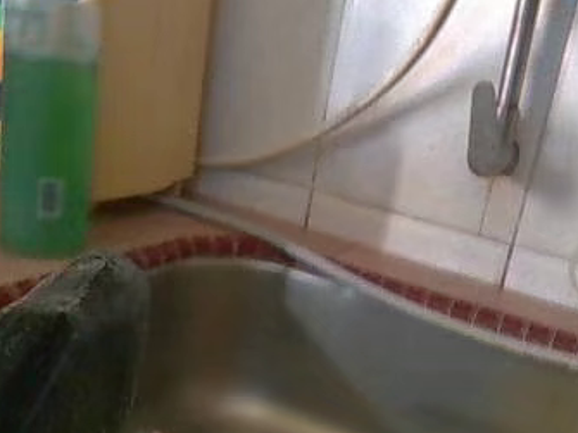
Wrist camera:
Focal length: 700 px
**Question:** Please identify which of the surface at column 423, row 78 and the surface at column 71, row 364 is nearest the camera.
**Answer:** surface at column 71, row 364

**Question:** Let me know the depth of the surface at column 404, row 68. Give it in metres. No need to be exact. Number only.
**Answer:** 0.54

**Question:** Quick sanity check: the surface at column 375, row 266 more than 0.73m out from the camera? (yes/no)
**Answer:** No.

